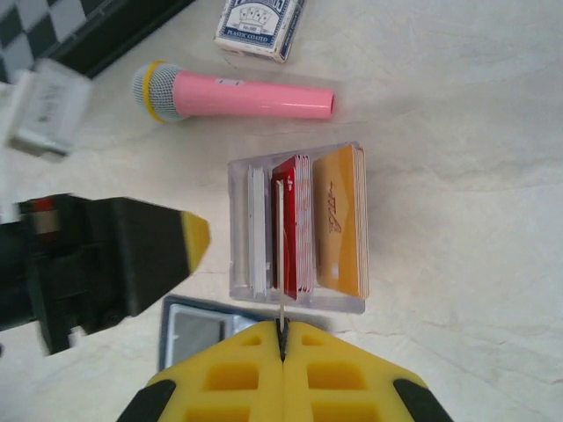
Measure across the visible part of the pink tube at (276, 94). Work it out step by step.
Real span ~ 13.1 cm
Edge pixels: (173, 93), (333, 96)
Apparent span = sqrt((333 - 173)**2 + (96 - 93)**2) = 160 px
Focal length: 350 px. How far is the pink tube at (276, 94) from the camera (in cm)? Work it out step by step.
Distance from the camera = focal length * real span / apparent span = 350 * 13.1 / 160 = 28.7 cm
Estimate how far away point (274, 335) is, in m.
0.08
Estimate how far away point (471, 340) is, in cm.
23.6
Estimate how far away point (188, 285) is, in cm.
32.1
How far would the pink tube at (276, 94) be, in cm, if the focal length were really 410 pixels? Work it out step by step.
Distance from the camera = focal length * real span / apparent span = 410 * 13.1 / 160 = 33.6 cm
